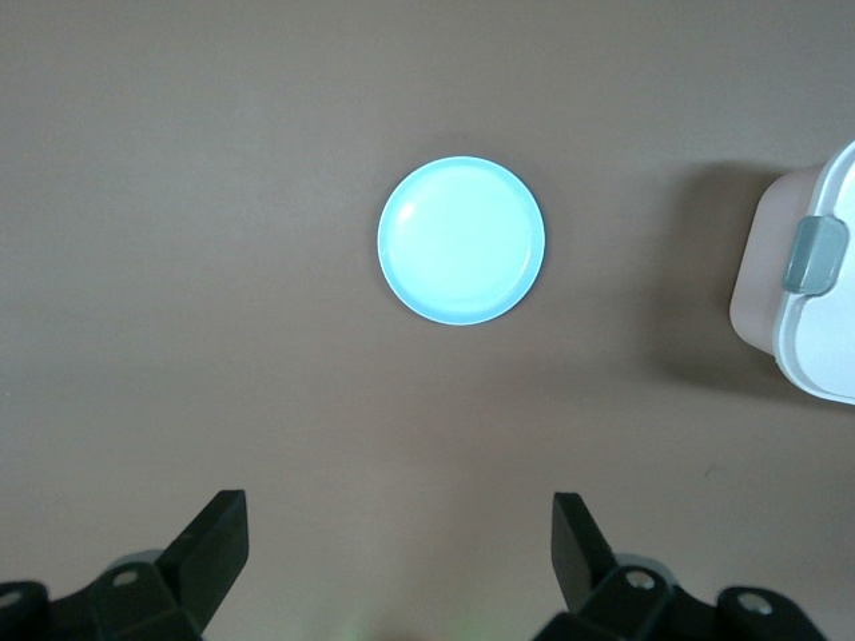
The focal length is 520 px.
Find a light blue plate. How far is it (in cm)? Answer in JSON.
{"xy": [461, 239], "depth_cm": 58.9}
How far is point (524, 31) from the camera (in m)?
0.555
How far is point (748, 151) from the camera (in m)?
0.566
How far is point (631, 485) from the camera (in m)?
0.638
